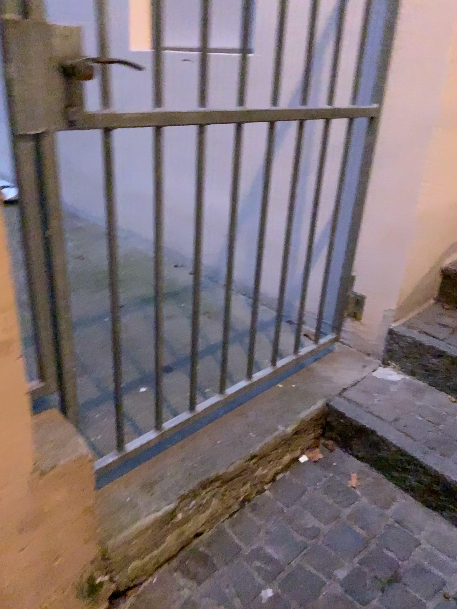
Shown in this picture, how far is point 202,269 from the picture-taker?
6.27ft

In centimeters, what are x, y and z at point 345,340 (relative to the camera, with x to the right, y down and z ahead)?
(47, 17, 202)

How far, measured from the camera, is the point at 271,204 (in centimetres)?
196

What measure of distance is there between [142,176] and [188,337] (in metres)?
1.37

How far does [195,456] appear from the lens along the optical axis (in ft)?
4.68

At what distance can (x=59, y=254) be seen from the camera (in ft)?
3.21

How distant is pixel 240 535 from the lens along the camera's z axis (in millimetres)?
1422

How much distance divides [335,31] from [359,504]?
1527mm

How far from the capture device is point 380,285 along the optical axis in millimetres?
1894

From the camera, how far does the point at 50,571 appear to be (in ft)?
3.43

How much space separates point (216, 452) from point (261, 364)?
52cm

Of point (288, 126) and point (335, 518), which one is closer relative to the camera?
point (335, 518)

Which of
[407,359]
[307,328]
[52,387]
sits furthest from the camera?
[307,328]

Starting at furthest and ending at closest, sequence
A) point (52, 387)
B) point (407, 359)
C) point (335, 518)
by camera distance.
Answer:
point (407, 359), point (335, 518), point (52, 387)

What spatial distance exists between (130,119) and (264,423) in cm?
101

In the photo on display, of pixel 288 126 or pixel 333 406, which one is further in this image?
pixel 288 126

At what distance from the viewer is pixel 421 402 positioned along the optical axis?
1.71 m

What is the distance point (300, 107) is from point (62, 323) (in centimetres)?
114

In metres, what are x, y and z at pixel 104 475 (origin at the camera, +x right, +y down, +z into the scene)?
(-0.32, 0.46, 1.31)

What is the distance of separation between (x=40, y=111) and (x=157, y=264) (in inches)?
14.6

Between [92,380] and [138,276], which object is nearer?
[92,380]

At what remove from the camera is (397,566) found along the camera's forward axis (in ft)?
4.44

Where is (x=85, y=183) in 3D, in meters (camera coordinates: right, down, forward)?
(-0.81, -0.66, 2.91)
